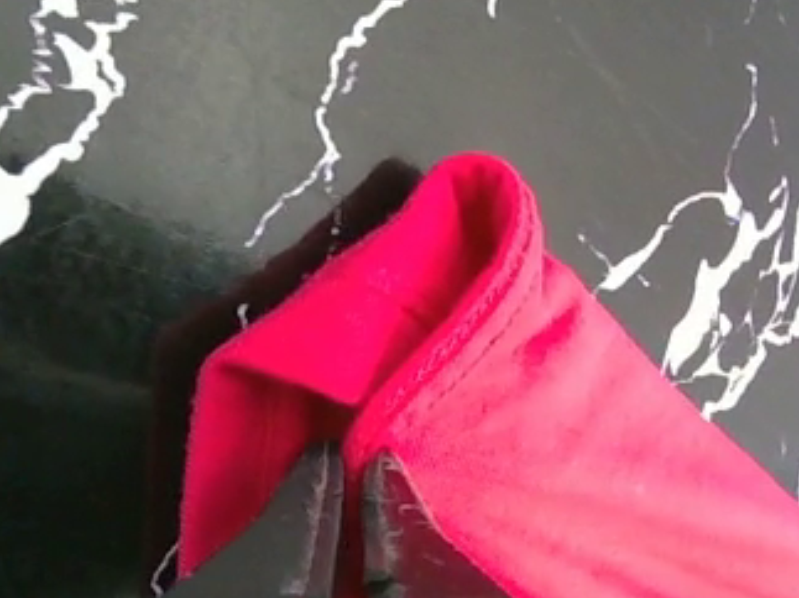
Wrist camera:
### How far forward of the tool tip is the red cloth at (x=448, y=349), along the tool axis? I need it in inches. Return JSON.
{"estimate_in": 0.5}

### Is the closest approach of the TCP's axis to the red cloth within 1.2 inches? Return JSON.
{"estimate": true}

